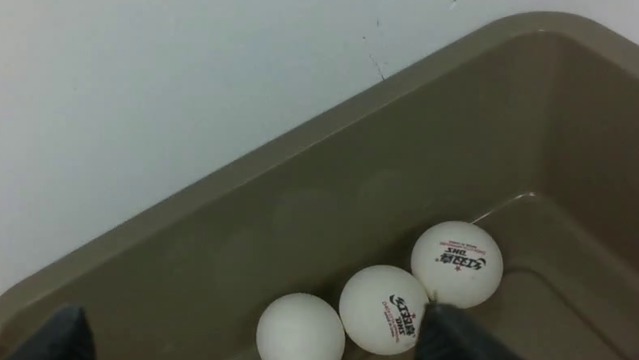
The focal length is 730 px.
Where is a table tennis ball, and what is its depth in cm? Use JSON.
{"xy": [382, 302], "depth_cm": 30.7}
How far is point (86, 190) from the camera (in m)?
0.283
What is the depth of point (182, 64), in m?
0.266
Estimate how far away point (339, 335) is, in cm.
31.6
